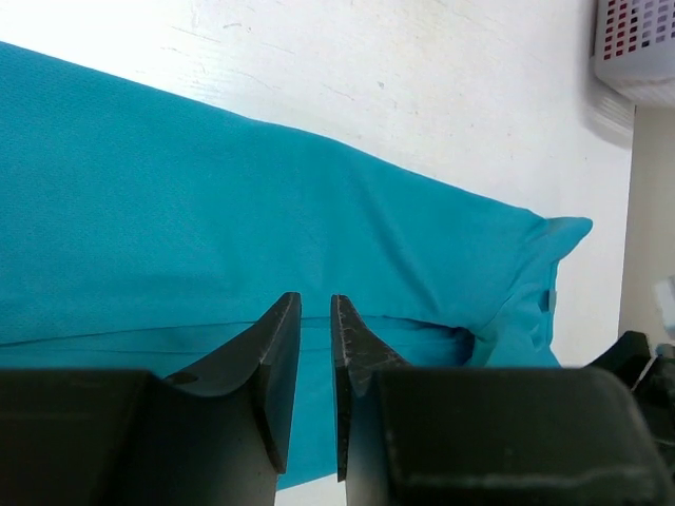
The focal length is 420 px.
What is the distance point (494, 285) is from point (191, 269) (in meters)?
0.282

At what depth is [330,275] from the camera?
26.9 cm

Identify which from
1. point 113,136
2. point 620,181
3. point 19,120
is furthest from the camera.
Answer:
point 620,181

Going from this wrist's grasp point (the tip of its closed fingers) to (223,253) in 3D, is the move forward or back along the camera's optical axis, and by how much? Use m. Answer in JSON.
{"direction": "forward", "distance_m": 0.070}

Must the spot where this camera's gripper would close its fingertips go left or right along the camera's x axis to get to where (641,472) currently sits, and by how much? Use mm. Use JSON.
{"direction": "right", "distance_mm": 28}

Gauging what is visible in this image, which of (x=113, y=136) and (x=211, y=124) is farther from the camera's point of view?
(x=211, y=124)

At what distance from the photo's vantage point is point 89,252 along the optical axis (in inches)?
7.07

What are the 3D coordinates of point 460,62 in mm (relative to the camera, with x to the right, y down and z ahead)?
(109, -162, 343)

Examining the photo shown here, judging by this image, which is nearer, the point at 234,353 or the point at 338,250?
the point at 234,353

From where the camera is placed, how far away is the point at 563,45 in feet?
1.526

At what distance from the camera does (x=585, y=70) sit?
509mm

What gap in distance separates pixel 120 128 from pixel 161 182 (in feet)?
0.096

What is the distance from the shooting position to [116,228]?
186 millimetres

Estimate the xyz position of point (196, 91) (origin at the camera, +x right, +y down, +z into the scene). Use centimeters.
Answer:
(-6.7, -8.3, 20.6)

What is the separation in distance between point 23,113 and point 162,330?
0.357 feet

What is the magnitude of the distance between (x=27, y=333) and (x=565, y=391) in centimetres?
19.7

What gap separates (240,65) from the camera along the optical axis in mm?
220

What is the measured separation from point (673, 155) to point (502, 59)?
0.437 meters

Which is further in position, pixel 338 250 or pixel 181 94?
pixel 338 250

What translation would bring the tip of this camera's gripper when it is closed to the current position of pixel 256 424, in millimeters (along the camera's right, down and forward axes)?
(-7, 11, -80)

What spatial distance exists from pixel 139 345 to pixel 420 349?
0.216 m

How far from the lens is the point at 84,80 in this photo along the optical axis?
17.4 centimetres

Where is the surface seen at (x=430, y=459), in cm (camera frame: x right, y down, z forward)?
(0.7, 1.5, 3.0)

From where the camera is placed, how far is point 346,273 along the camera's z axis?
27.8 cm

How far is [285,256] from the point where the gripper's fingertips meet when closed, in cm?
10.0

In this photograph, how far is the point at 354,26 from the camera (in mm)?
268

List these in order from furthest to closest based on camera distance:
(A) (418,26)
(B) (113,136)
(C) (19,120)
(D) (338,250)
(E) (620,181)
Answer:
(E) (620,181) → (A) (418,26) → (D) (338,250) → (B) (113,136) → (C) (19,120)
